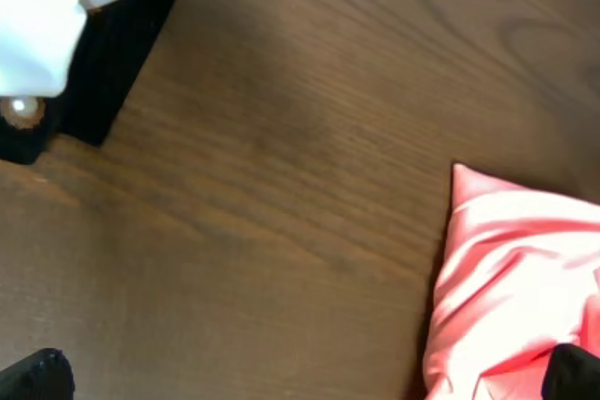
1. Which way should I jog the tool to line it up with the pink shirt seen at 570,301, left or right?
right
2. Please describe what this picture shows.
The picture shows a brown wood-grain surface with a shiny pink cloth at the lower right, a partly visible black and white object at the upper left, and dark gripper tips at the bottom corners.
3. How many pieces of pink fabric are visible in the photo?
One piece
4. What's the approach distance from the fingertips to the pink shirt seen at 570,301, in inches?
9.1
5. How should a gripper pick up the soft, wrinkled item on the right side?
Pinch a raised fold gently and lift slowly.
